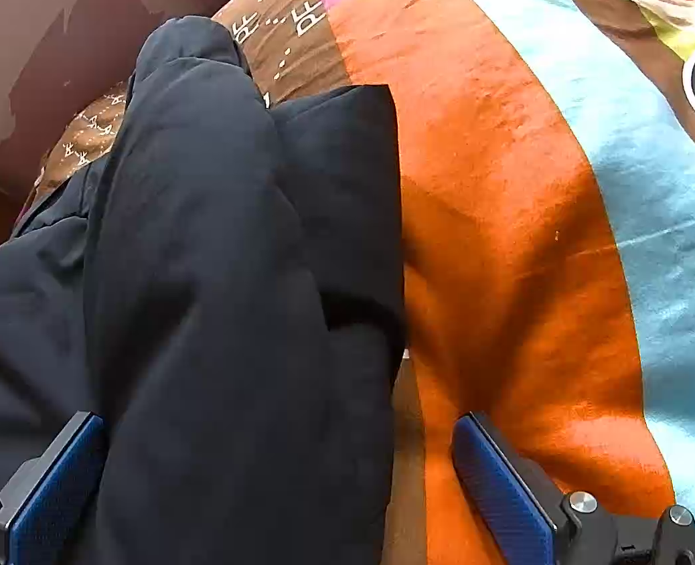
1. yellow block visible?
no
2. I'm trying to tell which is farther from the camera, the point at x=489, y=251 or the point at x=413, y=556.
point at x=489, y=251
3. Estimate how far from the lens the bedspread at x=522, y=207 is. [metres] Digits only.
0.098
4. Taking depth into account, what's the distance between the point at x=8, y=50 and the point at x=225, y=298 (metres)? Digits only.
1.206
